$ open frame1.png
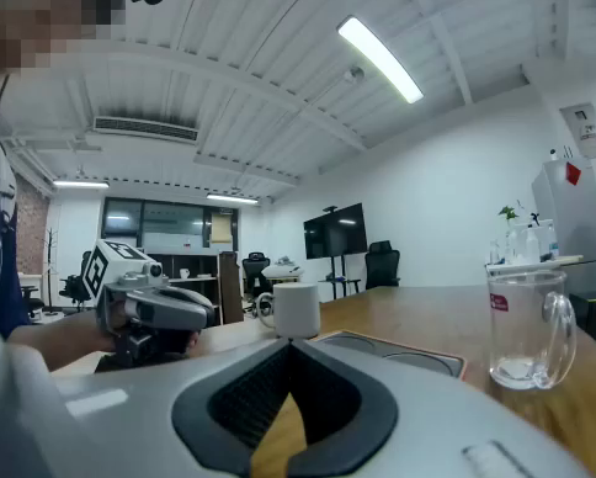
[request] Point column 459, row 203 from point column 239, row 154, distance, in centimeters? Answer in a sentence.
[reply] Measured point to point, point column 459, row 203 and point column 239, row 154 are 368 cm apart.
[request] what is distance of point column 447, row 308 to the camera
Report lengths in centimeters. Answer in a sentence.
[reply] The camera depth at point column 447, row 308 is 38 cm.
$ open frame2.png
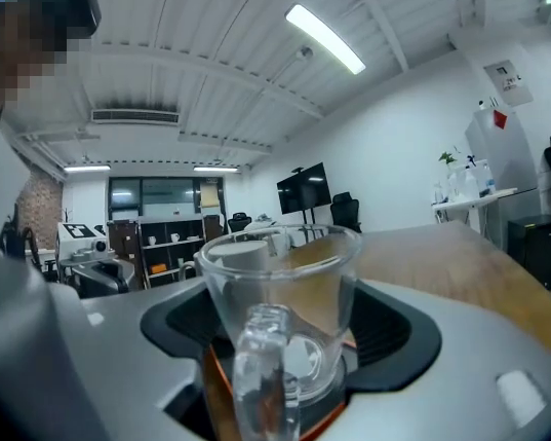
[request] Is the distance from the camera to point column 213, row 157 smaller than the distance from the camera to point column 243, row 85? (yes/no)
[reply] no
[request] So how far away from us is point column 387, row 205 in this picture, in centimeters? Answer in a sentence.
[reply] Seen from the camera, point column 387, row 205 lies at a depth of 204 cm.
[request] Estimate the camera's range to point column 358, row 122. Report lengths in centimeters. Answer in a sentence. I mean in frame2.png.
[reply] Point column 358, row 122 lies at roughly 217 cm from the camera.
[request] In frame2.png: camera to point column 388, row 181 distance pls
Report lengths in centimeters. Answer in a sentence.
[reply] The depth of point column 388, row 181 is 197 cm.
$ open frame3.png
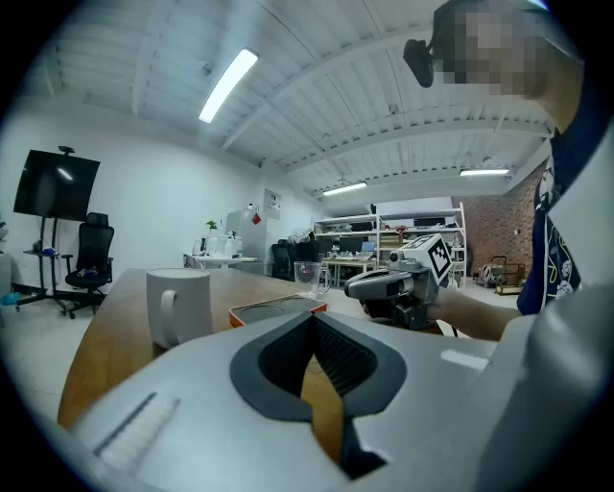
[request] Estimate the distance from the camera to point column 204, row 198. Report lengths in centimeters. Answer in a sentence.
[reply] The distance between the lens and point column 204, row 198 is 217 cm.
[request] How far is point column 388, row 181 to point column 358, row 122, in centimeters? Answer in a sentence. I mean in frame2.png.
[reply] Point column 388, row 181 and point column 358, row 122 sit about 117 cm from each other.
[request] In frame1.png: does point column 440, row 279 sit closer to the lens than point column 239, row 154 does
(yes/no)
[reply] yes
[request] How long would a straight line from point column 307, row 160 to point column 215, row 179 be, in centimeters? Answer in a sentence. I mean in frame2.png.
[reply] The distance of point column 307, row 160 from point column 215, row 179 is about 319 cm.
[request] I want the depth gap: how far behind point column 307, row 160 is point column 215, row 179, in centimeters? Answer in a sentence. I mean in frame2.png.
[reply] Behind point column 307, row 160, at a greater camera distance, sits point column 215, row 179, by 171 cm.
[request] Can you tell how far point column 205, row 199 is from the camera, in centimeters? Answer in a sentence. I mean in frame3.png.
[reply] The range from the camera to point column 205, row 199 is 219 cm.
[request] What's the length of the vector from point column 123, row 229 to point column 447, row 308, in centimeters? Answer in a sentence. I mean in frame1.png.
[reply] As the crow flies, point column 123, row 229 to point column 447, row 308 is 573 cm.
